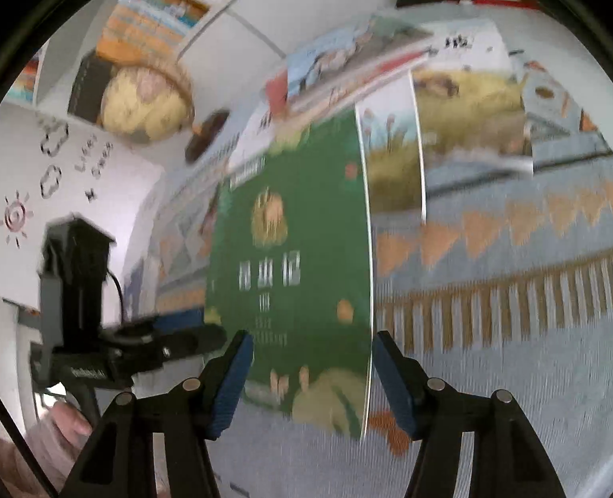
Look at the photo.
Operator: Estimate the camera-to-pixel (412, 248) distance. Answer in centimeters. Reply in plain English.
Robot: I'd estimate 12.9 centimeters.
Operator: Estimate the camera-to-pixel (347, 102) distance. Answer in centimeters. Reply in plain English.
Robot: I'd estimate 18.6 centimeters.
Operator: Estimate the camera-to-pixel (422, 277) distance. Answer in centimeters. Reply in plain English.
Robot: I'd estimate 12.0 centimeters.
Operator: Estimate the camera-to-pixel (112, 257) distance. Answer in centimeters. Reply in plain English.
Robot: I'd estimate 131.1 centimeters.
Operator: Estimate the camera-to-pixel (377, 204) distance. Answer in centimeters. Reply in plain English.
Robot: I'd estimate 14.5 centimeters.
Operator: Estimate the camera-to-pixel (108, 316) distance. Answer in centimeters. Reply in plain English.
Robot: I'd estimate 120.5 centimeters.
